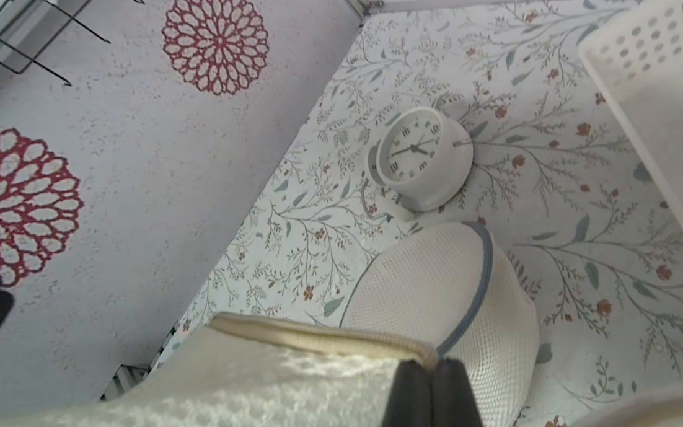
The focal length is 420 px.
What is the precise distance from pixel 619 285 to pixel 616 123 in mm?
154

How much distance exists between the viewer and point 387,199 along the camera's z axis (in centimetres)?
48.2

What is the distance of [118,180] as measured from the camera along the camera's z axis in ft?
2.380

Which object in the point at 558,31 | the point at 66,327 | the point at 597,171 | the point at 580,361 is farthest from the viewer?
the point at 66,327

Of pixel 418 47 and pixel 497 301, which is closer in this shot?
pixel 497 301

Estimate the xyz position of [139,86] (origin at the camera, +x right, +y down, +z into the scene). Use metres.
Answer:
(-0.301, -0.188, 0.700)

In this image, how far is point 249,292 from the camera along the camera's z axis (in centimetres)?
66.2

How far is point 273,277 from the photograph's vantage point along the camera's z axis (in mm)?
640

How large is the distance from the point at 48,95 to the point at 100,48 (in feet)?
0.286

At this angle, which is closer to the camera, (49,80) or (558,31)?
(558,31)

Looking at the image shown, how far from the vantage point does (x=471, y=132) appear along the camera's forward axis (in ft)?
1.609

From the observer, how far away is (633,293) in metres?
0.305

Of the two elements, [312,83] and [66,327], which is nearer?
[66,327]

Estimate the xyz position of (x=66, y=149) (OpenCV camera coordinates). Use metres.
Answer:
(-0.377, -0.092, 0.679)

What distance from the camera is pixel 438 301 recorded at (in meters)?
0.371

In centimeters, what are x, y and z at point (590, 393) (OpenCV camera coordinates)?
(19.1, 12.9, 30.6)

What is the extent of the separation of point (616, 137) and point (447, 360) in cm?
37.3

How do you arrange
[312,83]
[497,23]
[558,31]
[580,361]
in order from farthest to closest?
1. [312,83]
2. [497,23]
3. [558,31]
4. [580,361]

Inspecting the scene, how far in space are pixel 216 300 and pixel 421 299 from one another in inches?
16.33

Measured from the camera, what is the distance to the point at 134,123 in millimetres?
712

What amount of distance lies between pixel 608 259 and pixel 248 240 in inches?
21.37

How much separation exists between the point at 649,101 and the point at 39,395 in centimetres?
89.9

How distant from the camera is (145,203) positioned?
0.757 metres
